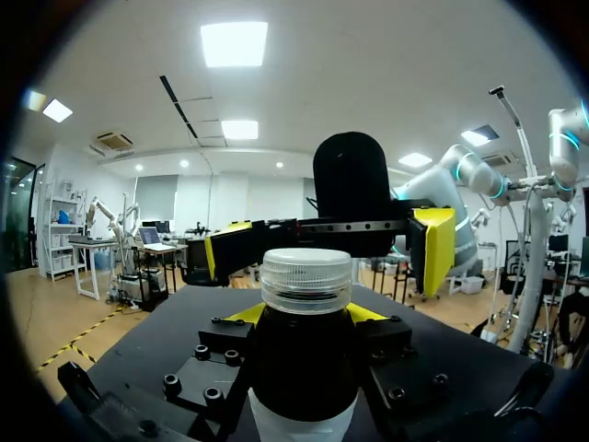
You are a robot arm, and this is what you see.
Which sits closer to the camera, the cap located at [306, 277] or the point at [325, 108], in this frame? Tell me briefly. The cap located at [306, 277], I think.
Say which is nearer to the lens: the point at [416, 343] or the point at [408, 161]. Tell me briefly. Pretty sure it's the point at [416, 343].
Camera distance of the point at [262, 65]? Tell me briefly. The depth is 1.36 m.
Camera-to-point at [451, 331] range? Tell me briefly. About 0.29 m.
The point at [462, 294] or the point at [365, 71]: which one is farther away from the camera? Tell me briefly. It's the point at [462, 294].
